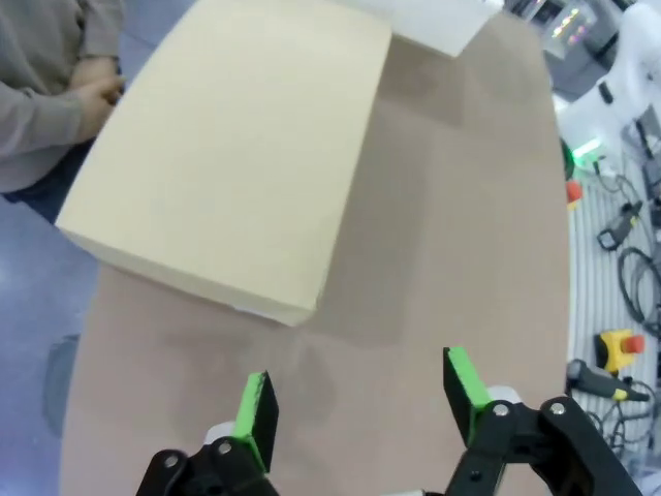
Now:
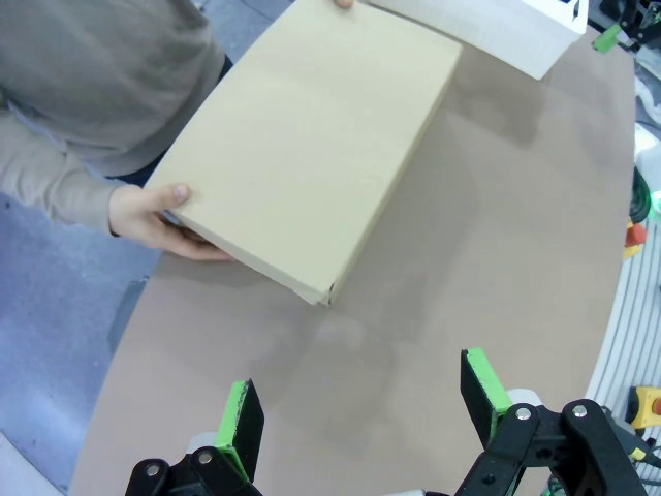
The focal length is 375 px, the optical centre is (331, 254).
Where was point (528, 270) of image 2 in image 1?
[486, 244]
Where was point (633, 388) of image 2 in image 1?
[597, 335]
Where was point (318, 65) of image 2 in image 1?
[245, 57]
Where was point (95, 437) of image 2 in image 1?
out of view
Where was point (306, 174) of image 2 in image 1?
[256, 177]
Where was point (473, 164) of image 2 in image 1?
[410, 148]
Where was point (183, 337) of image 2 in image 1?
[137, 400]
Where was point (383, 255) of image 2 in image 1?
[341, 259]
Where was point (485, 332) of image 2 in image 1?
[462, 316]
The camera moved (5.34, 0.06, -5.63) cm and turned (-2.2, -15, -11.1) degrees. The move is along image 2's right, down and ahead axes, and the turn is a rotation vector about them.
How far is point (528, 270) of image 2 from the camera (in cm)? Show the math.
Match in image 1: (486, 244)
Lens distortion: too large to triangulate
Estimated depth ≈ 45.0 cm
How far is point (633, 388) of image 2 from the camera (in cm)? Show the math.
Match in image 1: (597, 335)
Lens distortion: too large to triangulate
Estimated depth ≈ 52.6 cm
